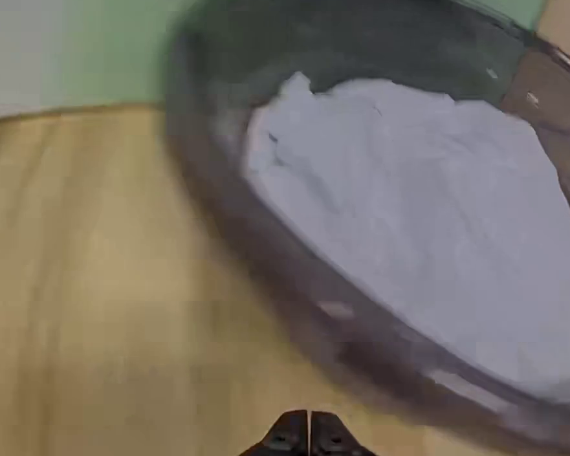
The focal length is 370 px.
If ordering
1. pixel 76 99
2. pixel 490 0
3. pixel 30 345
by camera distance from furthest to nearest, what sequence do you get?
pixel 76 99 → pixel 490 0 → pixel 30 345

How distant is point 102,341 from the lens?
0.712 ft

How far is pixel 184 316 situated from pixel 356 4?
11.51 inches

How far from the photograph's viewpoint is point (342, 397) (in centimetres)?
21.3

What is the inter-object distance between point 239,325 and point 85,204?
0.548 ft

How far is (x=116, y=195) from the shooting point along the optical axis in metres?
0.291

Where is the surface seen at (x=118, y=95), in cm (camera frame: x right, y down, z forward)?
(-18.0, -14.4, 35.7)

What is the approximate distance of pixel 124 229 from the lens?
0.272 meters

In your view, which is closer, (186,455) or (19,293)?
(186,455)

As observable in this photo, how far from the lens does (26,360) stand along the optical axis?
0.198m

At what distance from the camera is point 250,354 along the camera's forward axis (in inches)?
8.87

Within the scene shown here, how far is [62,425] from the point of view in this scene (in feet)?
0.586

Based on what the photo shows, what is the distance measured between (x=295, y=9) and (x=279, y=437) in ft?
0.958

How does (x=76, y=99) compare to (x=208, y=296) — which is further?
(x=76, y=99)

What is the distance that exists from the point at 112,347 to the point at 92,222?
0.107 meters

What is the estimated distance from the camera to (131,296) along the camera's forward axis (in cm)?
23.9

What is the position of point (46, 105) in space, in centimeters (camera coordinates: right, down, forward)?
(-26.7, -14.1, 34.6)

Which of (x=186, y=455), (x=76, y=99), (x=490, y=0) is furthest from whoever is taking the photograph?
(x=76, y=99)

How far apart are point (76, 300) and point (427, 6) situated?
1.304ft

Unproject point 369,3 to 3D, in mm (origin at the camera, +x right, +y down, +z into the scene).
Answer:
(72, -205, 289)

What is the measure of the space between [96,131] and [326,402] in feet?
1.063

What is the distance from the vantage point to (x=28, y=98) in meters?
0.334

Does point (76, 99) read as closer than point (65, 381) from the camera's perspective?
No
